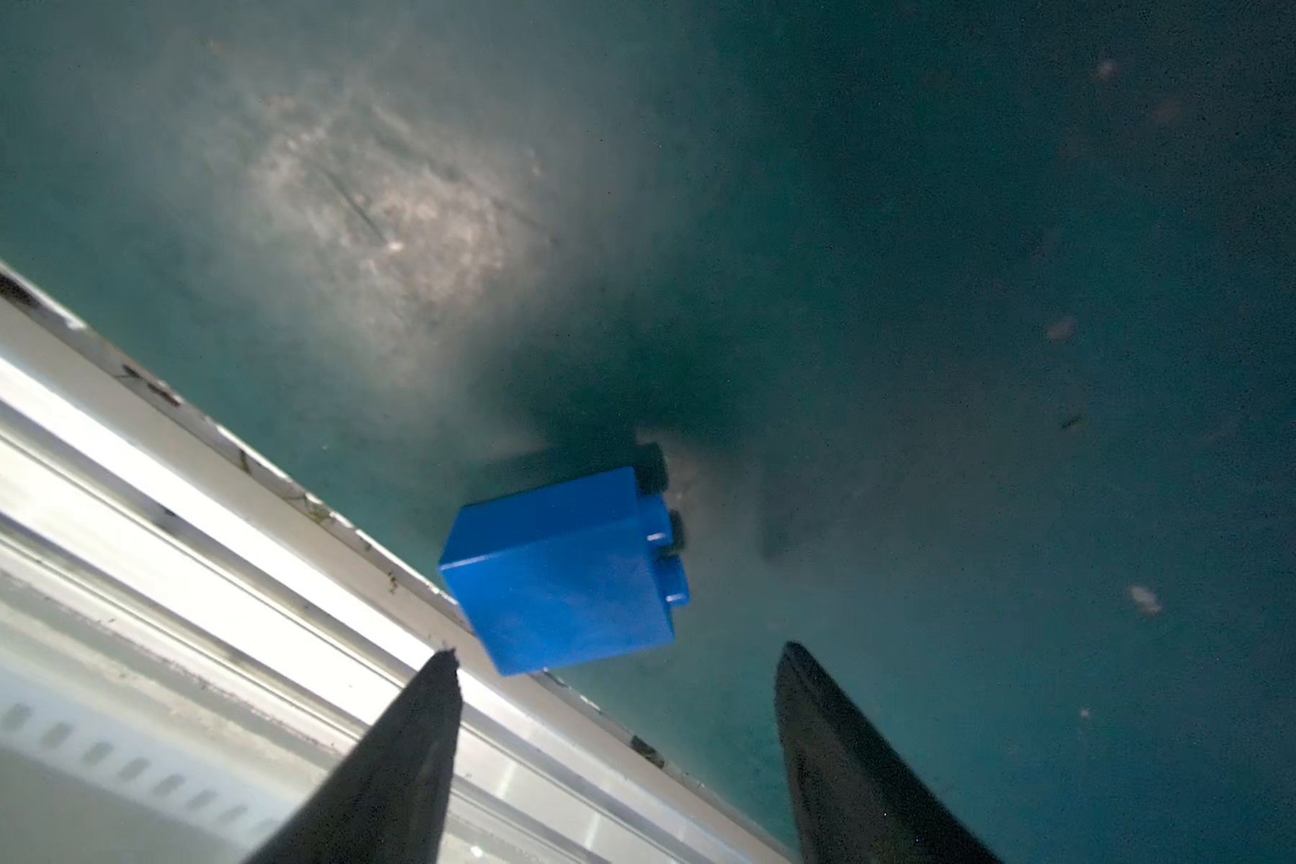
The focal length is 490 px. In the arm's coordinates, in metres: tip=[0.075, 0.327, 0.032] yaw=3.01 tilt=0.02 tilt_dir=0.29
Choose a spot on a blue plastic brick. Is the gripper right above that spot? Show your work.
Blue plastic brick: at (564, 580)
Going straight down, the gripper lands at: (600, 653)
Gap right in the picture: about -0.007 m
Gap up in the picture: about 0.019 m
Picture right, in the arm's axes = (cos(yaw), sin(yaw)) = (cos(3.01), sin(3.01)) = (-0.991, 0.131)
Picture up, in the arm's axes = (-sin(yaw), cos(yaw)) = (-0.131, -0.991)
Move = gap right * picture right + gap up * picture up = -0.007 * (-0.991, 0.131) + 0.019 * (-0.131, -0.991) = (0.004, -0.020) m
Target = tip + move = (0.075, 0.327) + (0.004, -0.020) = (0.079, 0.307) m
Length of the move = sqrt(0.004^2 + (-0.020)^2) = 0.02040 m
Lined up (within 0.02 m)? 0.02040 >= 0.02, so no
